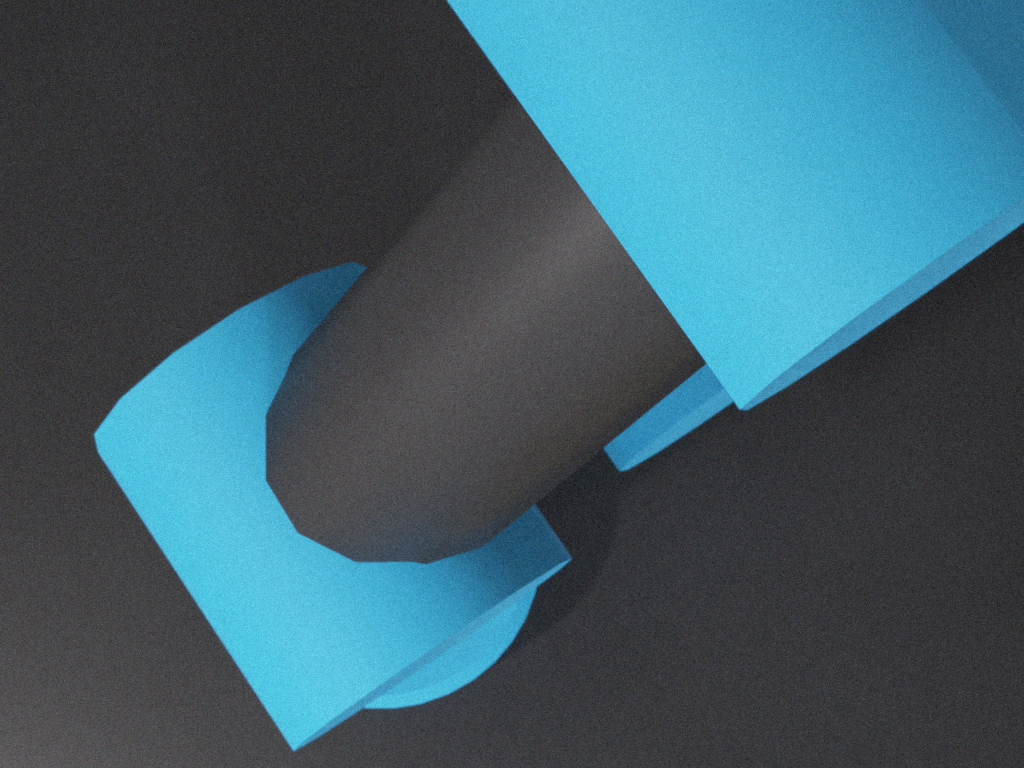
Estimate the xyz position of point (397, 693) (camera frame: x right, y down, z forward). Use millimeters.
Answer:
(-35, 94, 530)

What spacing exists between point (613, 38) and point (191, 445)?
6.15 inches

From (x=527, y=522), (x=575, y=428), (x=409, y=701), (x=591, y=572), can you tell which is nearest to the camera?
(x=575, y=428)

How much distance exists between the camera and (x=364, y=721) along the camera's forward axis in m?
0.56

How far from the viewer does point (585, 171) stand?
0.866ft

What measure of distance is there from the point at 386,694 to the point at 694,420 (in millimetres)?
142

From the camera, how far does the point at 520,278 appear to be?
0.941 ft

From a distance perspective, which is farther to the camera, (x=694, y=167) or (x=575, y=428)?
(x=575, y=428)

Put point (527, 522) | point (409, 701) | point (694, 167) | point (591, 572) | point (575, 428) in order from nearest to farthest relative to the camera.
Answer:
1. point (694, 167)
2. point (575, 428)
3. point (527, 522)
4. point (409, 701)
5. point (591, 572)

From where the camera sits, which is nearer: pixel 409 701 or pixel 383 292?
pixel 383 292

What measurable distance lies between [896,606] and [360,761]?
0.592ft

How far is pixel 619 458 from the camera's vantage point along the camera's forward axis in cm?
44.3

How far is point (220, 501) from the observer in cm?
36.3

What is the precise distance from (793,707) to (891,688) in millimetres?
32

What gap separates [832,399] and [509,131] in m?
0.32

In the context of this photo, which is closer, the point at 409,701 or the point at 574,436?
the point at 574,436

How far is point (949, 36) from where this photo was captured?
23.3cm

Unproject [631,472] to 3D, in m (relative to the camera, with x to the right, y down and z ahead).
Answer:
(0.039, 0.029, 0.575)

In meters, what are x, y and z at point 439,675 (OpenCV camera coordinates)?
(-0.022, 0.089, 0.530)

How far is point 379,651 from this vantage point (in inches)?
13.91

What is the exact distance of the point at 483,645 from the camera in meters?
0.53

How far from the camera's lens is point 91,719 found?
1.847ft
